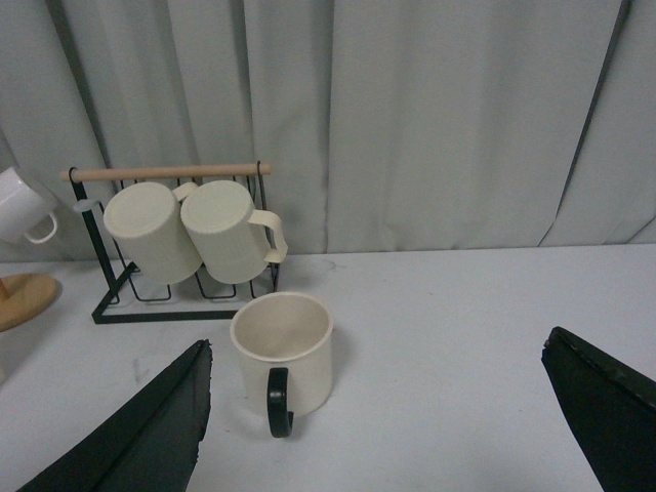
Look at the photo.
Which piece, right or left, would the small white mug at (141, 214) land in if the picture were sliced top to bottom at a point between the cup at (281, 330) and the small white mug at (141, 214)?
left

Of the two ends of the x-interval covering the cup at (281, 330) and the small white mug at (141, 214), which, right or left, is set by the cup at (281, 330)?
right

Rotate this image 180 degrees: would the small white mug at (141, 214) then appear lower than the cup at (281, 330)?
yes

